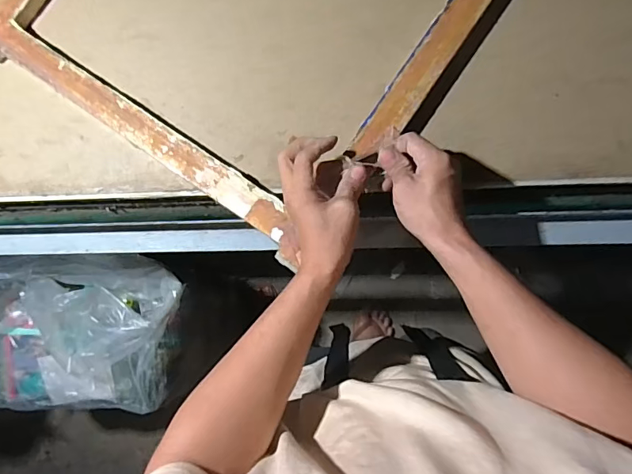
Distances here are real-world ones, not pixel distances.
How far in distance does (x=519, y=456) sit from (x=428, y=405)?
81 millimetres

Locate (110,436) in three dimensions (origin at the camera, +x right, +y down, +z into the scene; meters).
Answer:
(-0.654, 0.629, 1.389)

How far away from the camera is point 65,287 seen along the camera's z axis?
75.8cm

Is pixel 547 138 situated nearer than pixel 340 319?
Yes

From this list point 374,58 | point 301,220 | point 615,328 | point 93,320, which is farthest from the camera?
point 615,328

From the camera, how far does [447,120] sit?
539mm

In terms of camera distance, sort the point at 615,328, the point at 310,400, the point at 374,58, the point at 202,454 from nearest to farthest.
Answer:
the point at 202,454
the point at 310,400
the point at 374,58
the point at 615,328

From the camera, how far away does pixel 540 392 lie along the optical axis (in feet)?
1.329

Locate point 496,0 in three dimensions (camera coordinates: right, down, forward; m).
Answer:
(0.204, -0.272, 0.533)

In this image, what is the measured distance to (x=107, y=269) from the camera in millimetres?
787

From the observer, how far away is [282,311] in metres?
0.439

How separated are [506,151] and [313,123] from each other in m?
0.224

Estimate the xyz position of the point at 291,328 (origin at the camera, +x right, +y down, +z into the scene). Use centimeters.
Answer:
(-2.5, 8.7, 43.2)

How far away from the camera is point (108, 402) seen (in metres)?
0.833

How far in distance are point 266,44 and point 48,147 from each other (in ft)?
1.022

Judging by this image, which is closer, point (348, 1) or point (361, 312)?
point (348, 1)

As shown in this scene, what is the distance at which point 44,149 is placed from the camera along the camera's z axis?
55.3 cm

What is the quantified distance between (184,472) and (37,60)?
1.675ft

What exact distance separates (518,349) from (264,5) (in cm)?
47.5

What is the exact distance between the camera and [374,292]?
139.5 centimetres

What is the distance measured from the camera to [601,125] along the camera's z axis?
534 mm

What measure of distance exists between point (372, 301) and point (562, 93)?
932 mm

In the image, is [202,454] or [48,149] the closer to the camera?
[202,454]
